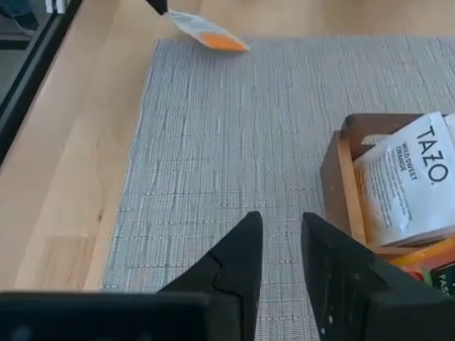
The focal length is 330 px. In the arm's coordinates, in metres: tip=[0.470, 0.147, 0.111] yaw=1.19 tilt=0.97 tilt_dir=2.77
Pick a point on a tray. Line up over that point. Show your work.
Tray: at (348, 189)
Spot straight below the gripper: (272, 314)
Offset right in the picture: about 0.045 m
Offset up in the picture: about 0.058 m
Picture right, in the arm's axes = (cos(yaw), sin(yaw)) = (cos(1.19), sin(1.19)) = (0.372, 0.928)
Picture up, in the arm's axes = (-sin(yaw), cos(yaw)) = (-0.928, 0.372)
Move = offset right * picture right + offset up * picture up = 0.045 * (0.372, 0.928) + 0.058 * (-0.928, 0.372) = (-0.037, 0.063) m
Goal = tip + move = (0.470, 0.147) + (-0.037, 0.063) = (0.433, 0.210) m
Length of the move = sqrt((-0.037)^2 + 0.063^2) = 0.073 m
Lined up already (within 0.02 m)? 0.073 >= 0.02, so no
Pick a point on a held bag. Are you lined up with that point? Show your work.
Held bag: at (203, 32)
Spot straight below the gripper: (272, 314)
Offset right in the picture: about -0.059 m
Offset up in the picture: about 0.250 m
Picture right, in the arm's axes = (cos(yaw), sin(yaw)) = (cos(1.19), sin(1.19)) = (0.372, 0.928)
Picture up, in the arm's axes = (-sin(yaw), cos(yaw)) = (-0.928, 0.372)
Move = offset right * picture right + offset up * picture up = -0.059 * (0.372, 0.928) + 0.250 * (-0.928, 0.372) = (-0.254, 0.038) m
Goal = tip + move = (0.470, 0.147) + (-0.254, 0.038) = (0.216, 0.185) m
Length of the move = sqrt((-0.254)^2 + 0.038^2) = 0.257 m
Lined up (within 0.02 m)? 0.257 >= 0.02, so no
